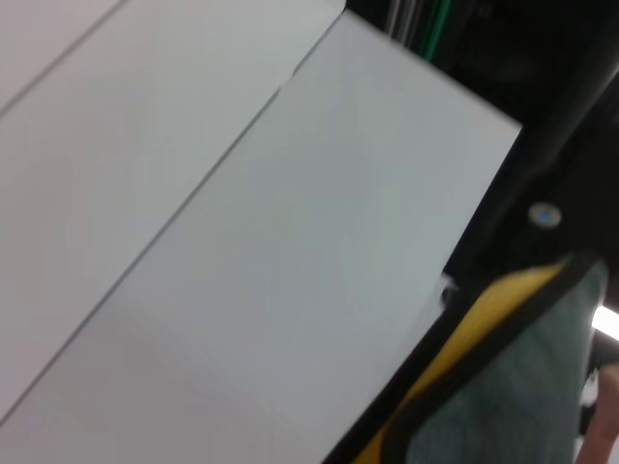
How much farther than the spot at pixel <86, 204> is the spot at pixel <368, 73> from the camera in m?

0.379

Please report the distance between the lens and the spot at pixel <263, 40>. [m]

0.815

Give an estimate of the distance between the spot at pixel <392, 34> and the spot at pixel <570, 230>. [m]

1.997

